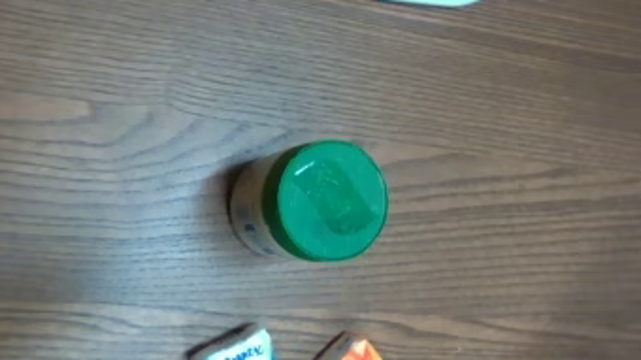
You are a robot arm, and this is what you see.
### Okay, pixel column 636, row 325 versus pixel column 164, row 102: which one's closer to the camera? Format: JSON
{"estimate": "pixel column 164, row 102"}

### closest to cam between pixel column 23, row 230 and pixel column 502, row 212? Format: JSON
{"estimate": "pixel column 23, row 230"}

### Tell me whether pixel column 66, row 330 is closer to the camera than pixel column 372, row 149. Format: JSON
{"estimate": true}

### How far away from the viewer does pixel column 202, row 178 sit? I need it in inches. Format: JSON
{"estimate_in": 15.3}

### need distance pixel column 202, row 178 to pixel column 23, row 230
I need it in inches. Format: JSON
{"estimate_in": 4.5}

